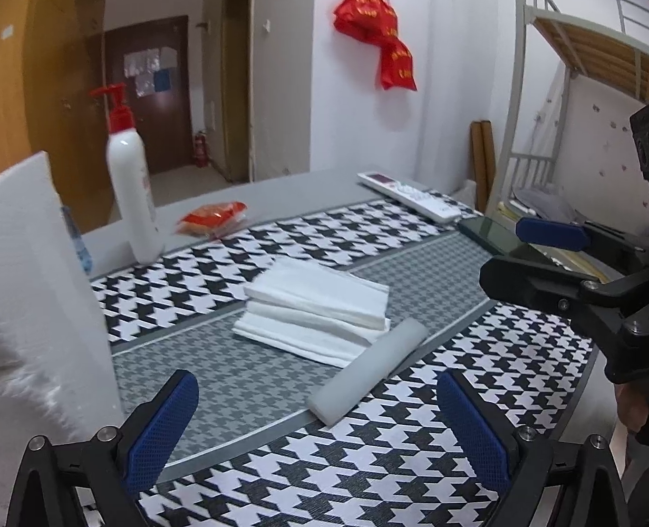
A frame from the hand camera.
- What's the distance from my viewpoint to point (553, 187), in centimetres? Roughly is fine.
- 143 cm
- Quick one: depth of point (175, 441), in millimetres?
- 77 mm
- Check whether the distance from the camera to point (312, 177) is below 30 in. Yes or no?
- Yes
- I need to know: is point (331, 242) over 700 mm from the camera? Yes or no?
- No
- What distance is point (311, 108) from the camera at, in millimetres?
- 1207 mm
